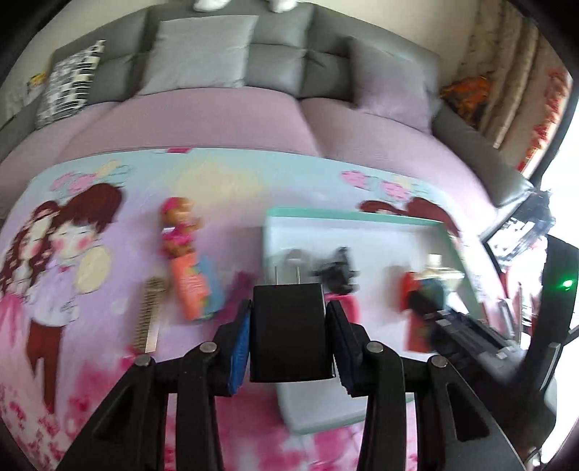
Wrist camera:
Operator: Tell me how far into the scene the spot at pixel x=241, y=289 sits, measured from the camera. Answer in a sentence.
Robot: In camera coordinates, the spot at pixel x=241, y=289 has a depth of 23 centimetres.
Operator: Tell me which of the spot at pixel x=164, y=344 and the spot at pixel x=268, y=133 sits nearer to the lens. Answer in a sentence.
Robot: Of the spot at pixel x=164, y=344 and the spot at pixel x=268, y=133, the camera is closer to the spot at pixel x=164, y=344.
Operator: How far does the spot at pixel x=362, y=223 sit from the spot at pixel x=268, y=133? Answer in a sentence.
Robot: A string stretched from the spot at pixel x=268, y=133 to the spot at pixel x=362, y=223 would measure 32 centimetres.
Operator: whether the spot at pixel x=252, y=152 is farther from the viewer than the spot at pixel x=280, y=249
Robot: yes
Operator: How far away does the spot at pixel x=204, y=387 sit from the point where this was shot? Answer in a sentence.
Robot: From the viewpoint of this photo, the spot at pixel x=204, y=387 is 6 centimetres away.
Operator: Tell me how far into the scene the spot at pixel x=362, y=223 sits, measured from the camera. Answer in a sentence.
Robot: Along the camera's viewing axis, the spot at pixel x=362, y=223 is 30 centimetres out.
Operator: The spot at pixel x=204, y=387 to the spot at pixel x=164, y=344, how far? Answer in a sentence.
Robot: distance from the spot at pixel x=204, y=387 to the spot at pixel x=164, y=344 is roughly 17 centimetres
